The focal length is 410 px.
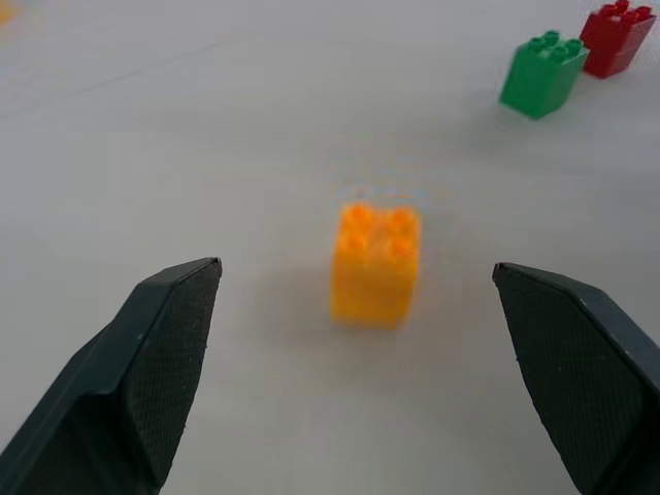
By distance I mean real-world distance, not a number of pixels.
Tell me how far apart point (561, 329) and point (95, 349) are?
0.079 metres

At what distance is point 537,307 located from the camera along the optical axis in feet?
0.273

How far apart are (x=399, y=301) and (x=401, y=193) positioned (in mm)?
83

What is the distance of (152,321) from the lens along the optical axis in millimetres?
65

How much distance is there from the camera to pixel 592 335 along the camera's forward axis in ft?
0.217

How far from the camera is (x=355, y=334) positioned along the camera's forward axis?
162mm

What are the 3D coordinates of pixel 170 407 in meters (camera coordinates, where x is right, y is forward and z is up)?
(-0.027, 0.070, -0.028)

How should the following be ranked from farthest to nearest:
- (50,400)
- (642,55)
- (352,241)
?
(642,55) > (352,241) > (50,400)

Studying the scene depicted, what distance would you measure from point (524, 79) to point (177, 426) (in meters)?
0.271

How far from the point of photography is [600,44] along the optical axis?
0.279 meters

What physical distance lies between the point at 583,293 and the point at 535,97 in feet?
0.728

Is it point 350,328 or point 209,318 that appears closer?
point 209,318

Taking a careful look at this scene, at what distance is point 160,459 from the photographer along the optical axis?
0.067 metres

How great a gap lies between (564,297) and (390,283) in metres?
0.074

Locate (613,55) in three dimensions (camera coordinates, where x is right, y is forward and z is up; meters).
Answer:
(0.194, 0.275, 0.132)

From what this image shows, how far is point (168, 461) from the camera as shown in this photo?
0.231 feet

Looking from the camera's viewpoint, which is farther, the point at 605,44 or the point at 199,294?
the point at 605,44

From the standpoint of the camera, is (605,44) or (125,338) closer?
(125,338)

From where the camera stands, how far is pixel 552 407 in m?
0.076

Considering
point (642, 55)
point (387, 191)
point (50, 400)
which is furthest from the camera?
point (642, 55)

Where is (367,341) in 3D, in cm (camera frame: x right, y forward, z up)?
(1.5, 15.9, -3.7)

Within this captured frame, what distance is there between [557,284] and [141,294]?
0.255ft

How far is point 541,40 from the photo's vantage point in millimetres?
241
